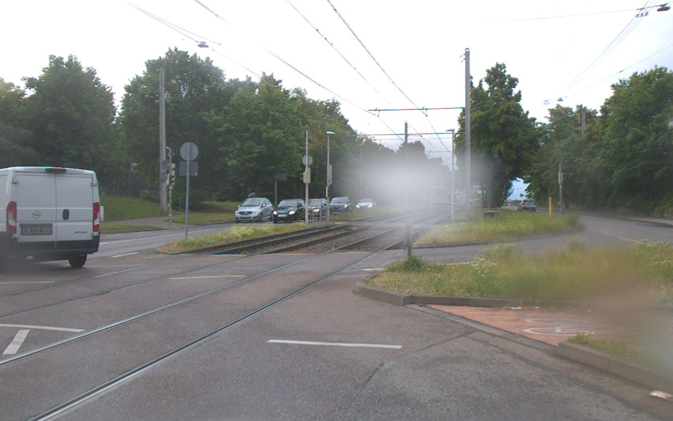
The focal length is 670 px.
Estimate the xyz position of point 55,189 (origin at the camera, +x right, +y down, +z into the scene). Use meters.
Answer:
(-6.05, -0.43, 14.65)

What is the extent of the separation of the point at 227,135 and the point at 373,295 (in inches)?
2014

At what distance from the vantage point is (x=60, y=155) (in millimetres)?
43192

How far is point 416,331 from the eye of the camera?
306 inches

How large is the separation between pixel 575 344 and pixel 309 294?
5549mm

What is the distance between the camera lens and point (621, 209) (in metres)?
61.8

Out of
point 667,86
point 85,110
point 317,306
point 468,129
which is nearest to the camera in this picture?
point 317,306

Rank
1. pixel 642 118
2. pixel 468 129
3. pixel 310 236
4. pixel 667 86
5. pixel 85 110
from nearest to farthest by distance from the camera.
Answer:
1. pixel 310 236
2. pixel 85 110
3. pixel 468 129
4. pixel 667 86
5. pixel 642 118

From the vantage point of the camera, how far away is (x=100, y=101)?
47.7 metres

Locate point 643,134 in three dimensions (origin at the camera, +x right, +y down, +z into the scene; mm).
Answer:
(23300, -5470, 50027)

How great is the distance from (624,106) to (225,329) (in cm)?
5999

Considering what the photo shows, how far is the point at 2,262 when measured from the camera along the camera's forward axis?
45.8 feet

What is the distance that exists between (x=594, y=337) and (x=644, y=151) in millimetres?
47960

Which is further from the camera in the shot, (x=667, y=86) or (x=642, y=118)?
(x=642, y=118)

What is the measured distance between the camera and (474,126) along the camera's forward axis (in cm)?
5175

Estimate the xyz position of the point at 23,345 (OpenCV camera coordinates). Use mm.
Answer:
(-3422, 1408, 7495)

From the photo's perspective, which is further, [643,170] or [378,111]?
[643,170]

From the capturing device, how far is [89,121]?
138 ft

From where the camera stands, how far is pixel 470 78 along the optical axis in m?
55.1

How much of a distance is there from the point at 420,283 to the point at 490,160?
44.4 meters

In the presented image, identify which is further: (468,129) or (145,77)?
(145,77)

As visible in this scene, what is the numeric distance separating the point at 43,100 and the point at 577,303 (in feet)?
130

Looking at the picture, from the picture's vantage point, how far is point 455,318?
8392 mm
